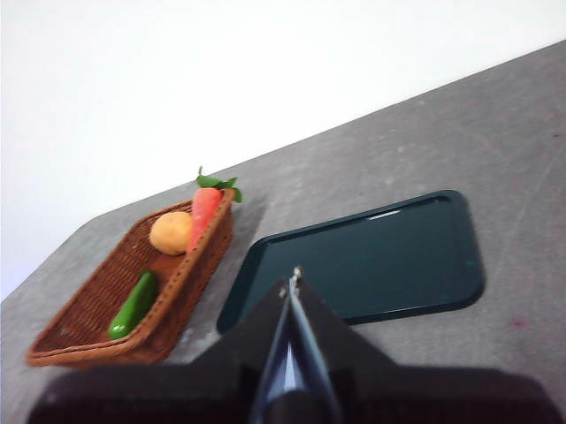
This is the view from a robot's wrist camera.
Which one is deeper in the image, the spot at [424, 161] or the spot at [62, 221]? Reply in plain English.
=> Farther: the spot at [62, 221]
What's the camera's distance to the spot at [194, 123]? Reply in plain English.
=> Estimated at 0.817m.
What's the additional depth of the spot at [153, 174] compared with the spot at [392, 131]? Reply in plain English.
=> About 0.280m.
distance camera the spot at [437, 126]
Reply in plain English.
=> About 0.572m.
